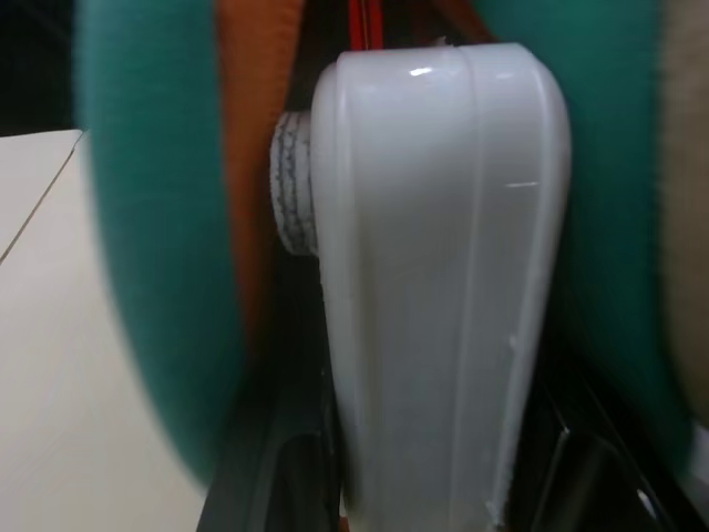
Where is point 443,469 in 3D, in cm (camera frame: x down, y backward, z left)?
(3.0, -6.5, -1.3)

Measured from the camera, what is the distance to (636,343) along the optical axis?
0.199 feet

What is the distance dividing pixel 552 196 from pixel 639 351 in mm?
27

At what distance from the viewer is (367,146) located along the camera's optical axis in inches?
2.05

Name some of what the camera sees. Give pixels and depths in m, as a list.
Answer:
- white box (438, 288): 0.055 m

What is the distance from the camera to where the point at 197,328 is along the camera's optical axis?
2.42 inches

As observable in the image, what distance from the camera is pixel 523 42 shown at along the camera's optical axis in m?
0.061

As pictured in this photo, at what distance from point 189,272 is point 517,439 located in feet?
0.171

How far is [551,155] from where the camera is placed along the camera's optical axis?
0.176 feet

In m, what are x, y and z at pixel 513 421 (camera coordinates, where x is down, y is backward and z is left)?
(0.022, -0.062, -0.023)

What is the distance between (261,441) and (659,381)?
0.184 ft

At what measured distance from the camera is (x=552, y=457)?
0.190ft

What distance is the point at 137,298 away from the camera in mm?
59

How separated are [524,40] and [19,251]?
0.424m

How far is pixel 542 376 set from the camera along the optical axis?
0.203ft
